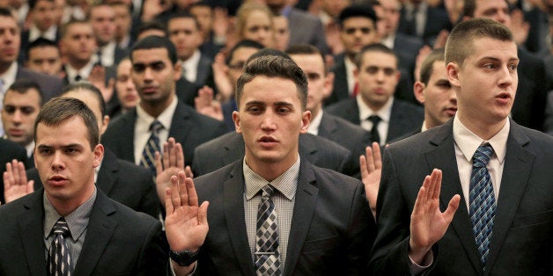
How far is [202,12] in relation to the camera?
495 inches

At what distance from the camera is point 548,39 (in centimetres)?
1148

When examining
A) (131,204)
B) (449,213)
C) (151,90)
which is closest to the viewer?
(449,213)

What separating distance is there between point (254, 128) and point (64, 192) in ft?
3.42

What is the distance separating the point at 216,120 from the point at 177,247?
2994 mm

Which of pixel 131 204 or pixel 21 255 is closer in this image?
pixel 21 255

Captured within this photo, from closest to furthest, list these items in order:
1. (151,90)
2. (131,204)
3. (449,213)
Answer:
(449,213), (131,204), (151,90)

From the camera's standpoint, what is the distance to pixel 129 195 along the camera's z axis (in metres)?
6.17

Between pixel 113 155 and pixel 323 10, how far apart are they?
7.26 meters

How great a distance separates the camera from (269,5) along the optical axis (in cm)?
1183

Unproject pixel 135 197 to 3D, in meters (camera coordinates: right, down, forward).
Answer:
(-0.93, 0.39, 6.17)

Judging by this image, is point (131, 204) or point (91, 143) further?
point (131, 204)

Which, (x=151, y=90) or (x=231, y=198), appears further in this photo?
(x=151, y=90)

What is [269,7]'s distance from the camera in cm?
1183

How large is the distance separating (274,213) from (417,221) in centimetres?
78

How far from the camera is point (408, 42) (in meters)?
11.7

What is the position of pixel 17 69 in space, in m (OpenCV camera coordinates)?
(-2.55, -0.67, 9.18)

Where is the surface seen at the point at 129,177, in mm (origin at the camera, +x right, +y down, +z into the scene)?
(-988, 269, 6254)

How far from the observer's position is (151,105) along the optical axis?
7566 millimetres

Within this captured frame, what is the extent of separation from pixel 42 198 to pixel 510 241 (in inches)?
95.5

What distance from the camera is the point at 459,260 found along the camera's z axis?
448 cm

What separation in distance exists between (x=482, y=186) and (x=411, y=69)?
562 centimetres

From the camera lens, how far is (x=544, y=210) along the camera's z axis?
448 cm
